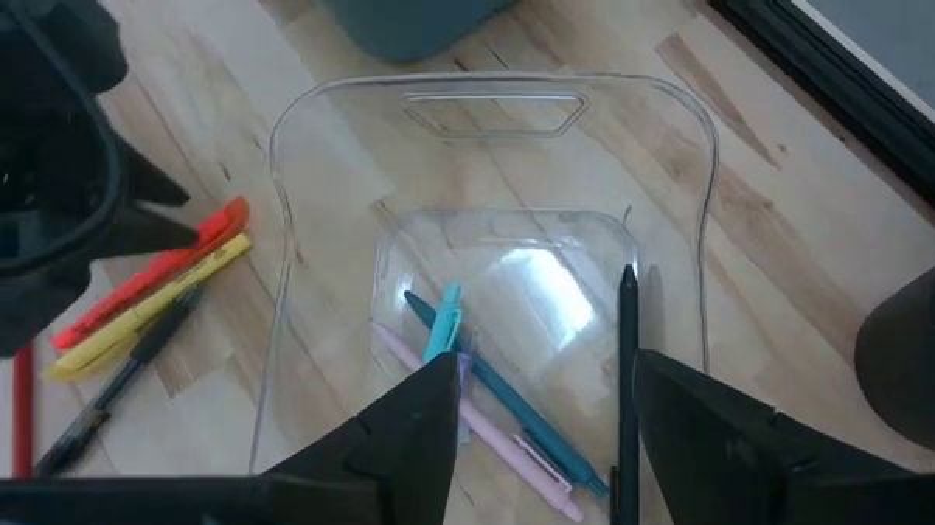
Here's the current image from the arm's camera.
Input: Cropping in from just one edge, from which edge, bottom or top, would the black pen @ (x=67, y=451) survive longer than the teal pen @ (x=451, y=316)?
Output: top
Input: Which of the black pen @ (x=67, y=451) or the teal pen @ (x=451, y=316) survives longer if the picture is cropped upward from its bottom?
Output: the teal pen
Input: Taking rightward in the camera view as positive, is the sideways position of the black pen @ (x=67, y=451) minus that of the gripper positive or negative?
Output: negative
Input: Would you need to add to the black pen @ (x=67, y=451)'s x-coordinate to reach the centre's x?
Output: yes
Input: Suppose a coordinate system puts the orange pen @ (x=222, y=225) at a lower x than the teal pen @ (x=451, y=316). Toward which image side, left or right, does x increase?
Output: right
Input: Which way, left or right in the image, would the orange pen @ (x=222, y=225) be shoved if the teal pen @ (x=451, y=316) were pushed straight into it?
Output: left
